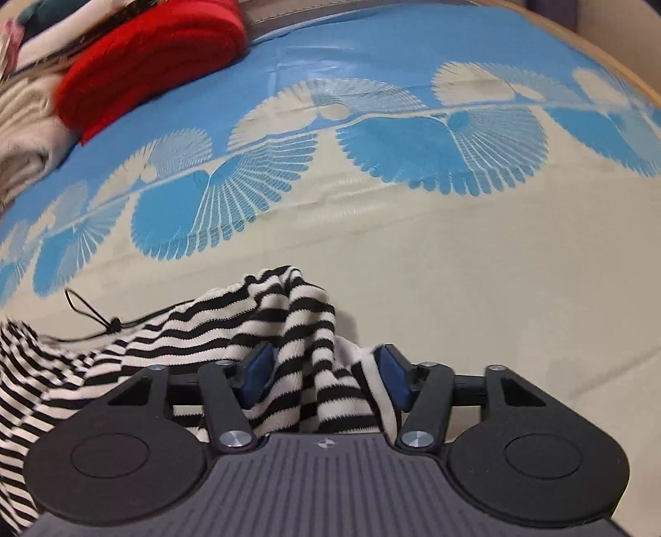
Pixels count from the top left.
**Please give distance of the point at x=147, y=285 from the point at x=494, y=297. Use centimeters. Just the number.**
32.5

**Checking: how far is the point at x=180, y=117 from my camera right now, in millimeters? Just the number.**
500

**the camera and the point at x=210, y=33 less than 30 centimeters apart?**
No.

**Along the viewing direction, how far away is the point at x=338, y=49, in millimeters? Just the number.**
512

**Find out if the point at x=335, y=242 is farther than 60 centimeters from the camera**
No.

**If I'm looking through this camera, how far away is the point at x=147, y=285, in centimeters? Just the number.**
28.7

